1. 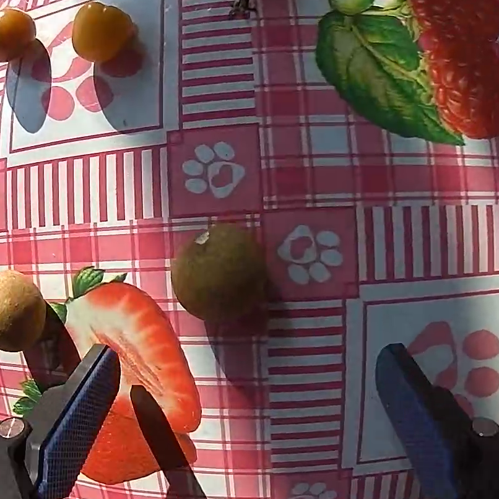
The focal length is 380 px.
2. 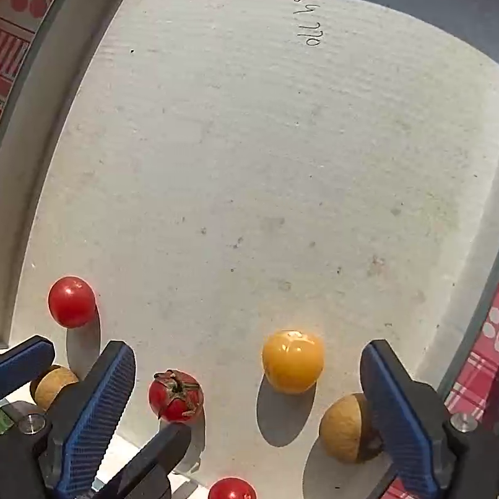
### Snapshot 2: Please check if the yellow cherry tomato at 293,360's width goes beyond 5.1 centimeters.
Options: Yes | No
No

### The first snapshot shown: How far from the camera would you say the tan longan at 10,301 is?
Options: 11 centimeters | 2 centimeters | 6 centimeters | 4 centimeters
11 centimeters

